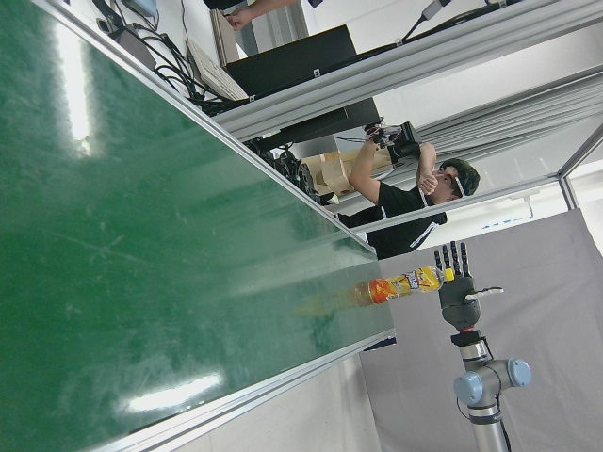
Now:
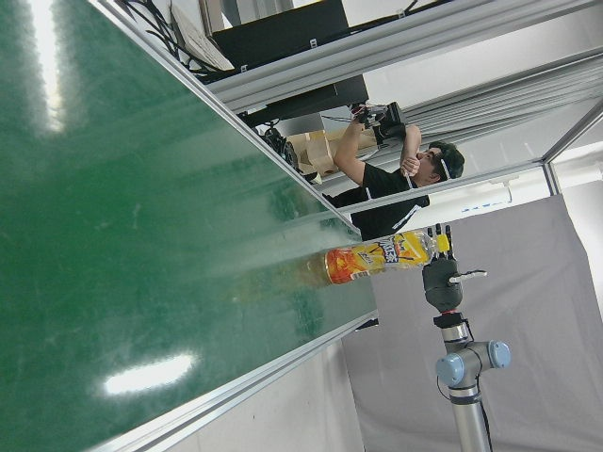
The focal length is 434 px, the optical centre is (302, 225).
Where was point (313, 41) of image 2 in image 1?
[316, 71]
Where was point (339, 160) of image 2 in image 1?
[354, 180]
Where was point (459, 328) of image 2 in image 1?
[477, 346]
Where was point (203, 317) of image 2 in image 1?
[211, 330]
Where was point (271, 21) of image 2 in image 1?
[281, 51]
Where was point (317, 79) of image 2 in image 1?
[324, 105]
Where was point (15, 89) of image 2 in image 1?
[45, 133]
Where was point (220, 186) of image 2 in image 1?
[228, 210]
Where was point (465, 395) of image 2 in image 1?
[485, 415]
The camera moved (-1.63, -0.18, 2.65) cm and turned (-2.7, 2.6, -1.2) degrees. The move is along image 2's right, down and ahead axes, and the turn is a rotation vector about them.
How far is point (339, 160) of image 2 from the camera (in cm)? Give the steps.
Match in image 1: (354, 180)
Lens distortion: small
With the camera's turn undone = (354, 180) rotated by (2.7, -2.6, 1.2) degrees = (336, 160)
Shift in x = 336 − 339 = -3 px, too small to triangulate
Estimated depth ≈ 202.4 cm
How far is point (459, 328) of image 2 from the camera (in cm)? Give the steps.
Match in image 1: (477, 346)
Lens distortion: small
With the camera's turn undone = (477, 346) rotated by (2.7, -2.6, 1.2) degrees = (450, 326)
Shift in x = 450 − 459 = -9 px, too small to triangulate
Estimated depth ≈ 128.4 cm
